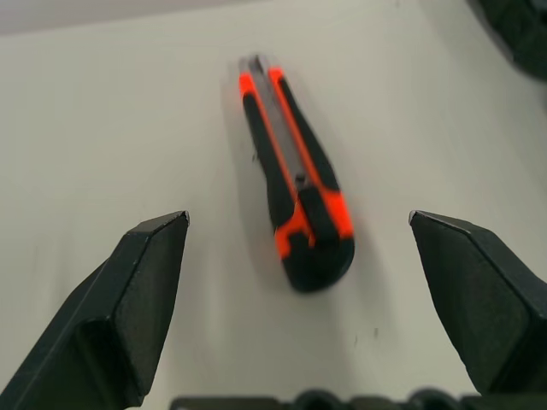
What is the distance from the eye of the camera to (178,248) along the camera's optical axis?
9.3cm

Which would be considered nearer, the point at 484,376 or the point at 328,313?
the point at 484,376

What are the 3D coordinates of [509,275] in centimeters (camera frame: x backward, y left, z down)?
(-6.4, -4.6, 1.3)

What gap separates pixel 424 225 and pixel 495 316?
0.034m

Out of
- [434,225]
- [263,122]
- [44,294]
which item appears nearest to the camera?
[434,225]

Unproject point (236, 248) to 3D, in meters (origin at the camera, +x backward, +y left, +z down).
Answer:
(-0.144, 0.016, 0.018)

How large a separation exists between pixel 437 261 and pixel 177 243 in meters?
0.070

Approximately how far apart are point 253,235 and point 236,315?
3.4 centimetres

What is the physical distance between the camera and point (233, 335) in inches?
5.09

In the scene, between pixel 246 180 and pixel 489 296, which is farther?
pixel 246 180

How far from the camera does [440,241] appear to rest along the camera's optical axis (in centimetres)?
8.6

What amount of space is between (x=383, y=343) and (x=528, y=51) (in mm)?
204

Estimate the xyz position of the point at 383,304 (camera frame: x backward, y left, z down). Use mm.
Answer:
(-136, -45, 40)

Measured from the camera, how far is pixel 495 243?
0.072 m

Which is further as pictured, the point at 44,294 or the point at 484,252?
the point at 44,294

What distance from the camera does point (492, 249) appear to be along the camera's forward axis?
0.070 meters

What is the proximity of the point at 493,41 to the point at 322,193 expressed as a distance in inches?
7.13

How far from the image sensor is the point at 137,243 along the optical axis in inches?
2.86

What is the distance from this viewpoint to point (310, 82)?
0.617 ft

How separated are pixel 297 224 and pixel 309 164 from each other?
30mm

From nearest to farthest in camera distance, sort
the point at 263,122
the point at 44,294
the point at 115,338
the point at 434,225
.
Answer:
the point at 115,338 < the point at 434,225 < the point at 44,294 < the point at 263,122

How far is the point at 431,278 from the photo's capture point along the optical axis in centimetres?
9.2

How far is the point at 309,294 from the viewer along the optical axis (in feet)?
0.458
